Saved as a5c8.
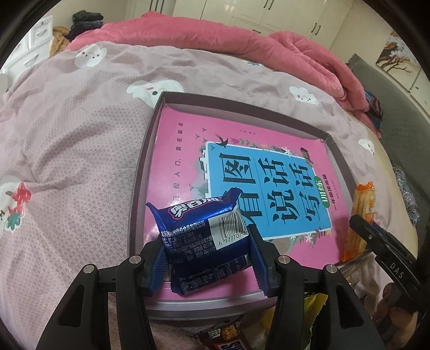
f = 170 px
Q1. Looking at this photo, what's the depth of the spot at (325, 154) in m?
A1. Maybe 0.246 m.

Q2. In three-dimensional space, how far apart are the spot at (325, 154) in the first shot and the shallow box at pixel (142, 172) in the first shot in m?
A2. Estimated: 0.292 m.

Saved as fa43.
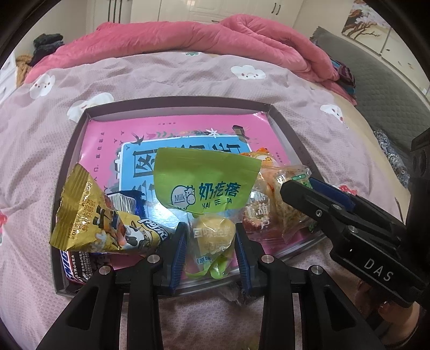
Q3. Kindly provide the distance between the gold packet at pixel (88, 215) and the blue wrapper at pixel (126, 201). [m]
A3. Around 0.063 m.

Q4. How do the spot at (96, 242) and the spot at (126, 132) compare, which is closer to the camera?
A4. The spot at (96, 242) is the nearer one.

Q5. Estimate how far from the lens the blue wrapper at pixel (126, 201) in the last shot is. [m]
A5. 0.124 m from the camera.

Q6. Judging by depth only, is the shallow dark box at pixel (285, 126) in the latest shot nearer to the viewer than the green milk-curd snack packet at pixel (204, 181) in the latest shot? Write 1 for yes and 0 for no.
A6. 0

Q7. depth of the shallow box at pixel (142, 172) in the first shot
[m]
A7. Estimated at 0.130 m.

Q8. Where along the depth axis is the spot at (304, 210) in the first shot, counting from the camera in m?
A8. 0.176 m or so.

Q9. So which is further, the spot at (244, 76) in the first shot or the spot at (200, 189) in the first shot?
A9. The spot at (244, 76) in the first shot lies farther out.

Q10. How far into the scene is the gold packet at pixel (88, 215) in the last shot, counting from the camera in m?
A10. About 0.063 m.

